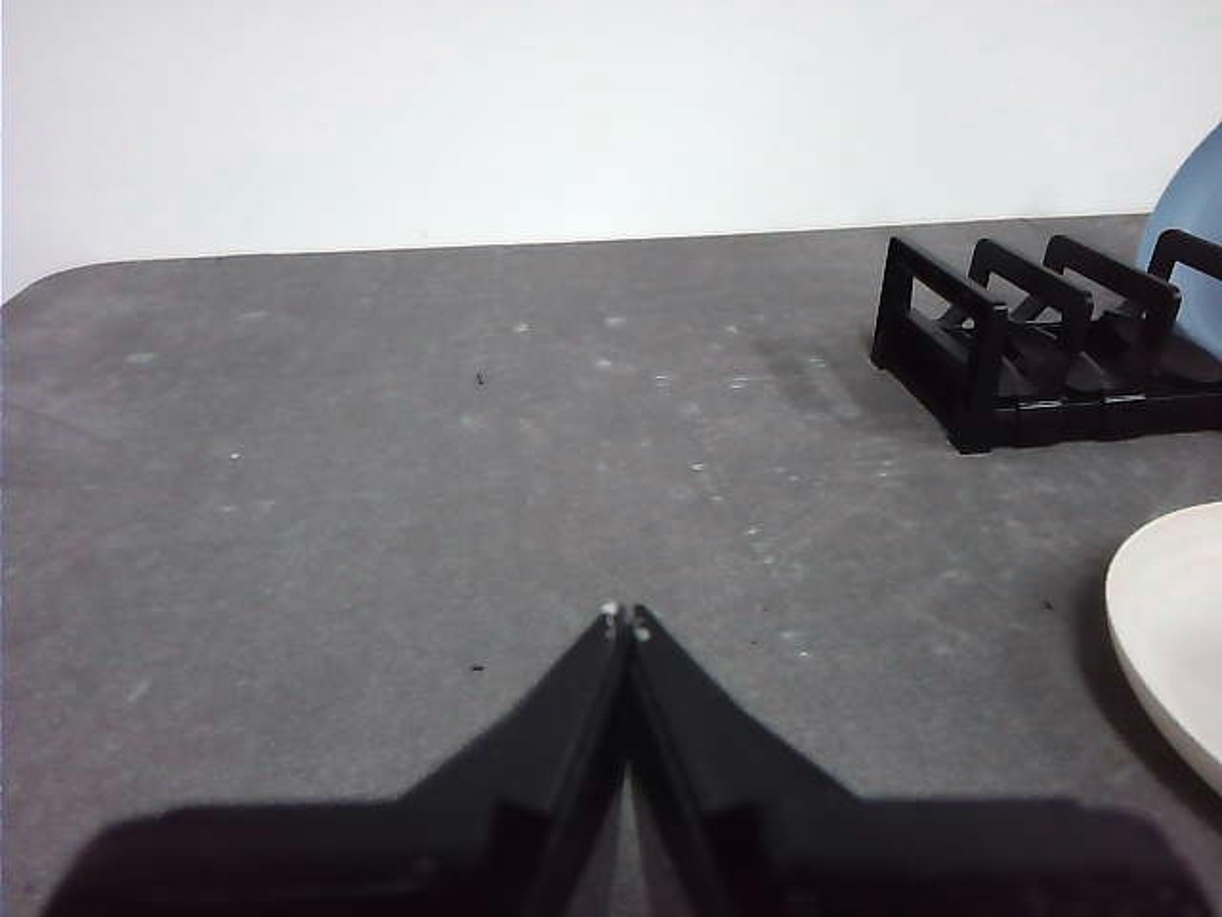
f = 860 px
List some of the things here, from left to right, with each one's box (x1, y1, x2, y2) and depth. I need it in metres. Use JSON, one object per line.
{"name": "black dish rack", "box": [871, 229, 1222, 453], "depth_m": 0.424}
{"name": "white plate", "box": [1106, 502, 1222, 793], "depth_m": 0.324}

